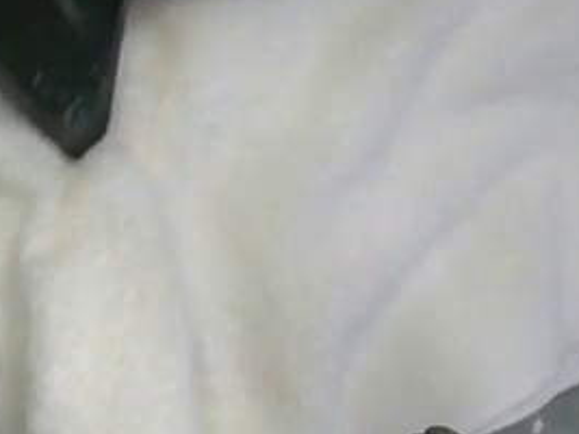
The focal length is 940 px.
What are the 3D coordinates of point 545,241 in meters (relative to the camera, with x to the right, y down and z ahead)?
(0.080, 0.009, 0.309)

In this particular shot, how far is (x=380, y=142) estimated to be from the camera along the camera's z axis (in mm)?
279

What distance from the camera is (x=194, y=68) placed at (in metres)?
0.253

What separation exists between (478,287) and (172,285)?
0.329 feet

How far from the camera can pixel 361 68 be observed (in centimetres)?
27.6

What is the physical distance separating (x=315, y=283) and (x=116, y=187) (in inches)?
2.54

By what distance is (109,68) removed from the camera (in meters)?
0.228

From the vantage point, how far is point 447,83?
0.291 metres

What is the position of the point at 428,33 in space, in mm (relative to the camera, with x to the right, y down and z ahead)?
(39, -52, 287)

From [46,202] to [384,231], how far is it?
0.331ft

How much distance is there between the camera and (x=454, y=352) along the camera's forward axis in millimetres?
282

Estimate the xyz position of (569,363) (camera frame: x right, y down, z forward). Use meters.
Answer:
(0.090, 0.048, 0.313)

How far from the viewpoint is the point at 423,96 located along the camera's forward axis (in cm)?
28.7

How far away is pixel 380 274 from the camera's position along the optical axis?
0.277m

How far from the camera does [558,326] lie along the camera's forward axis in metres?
0.306
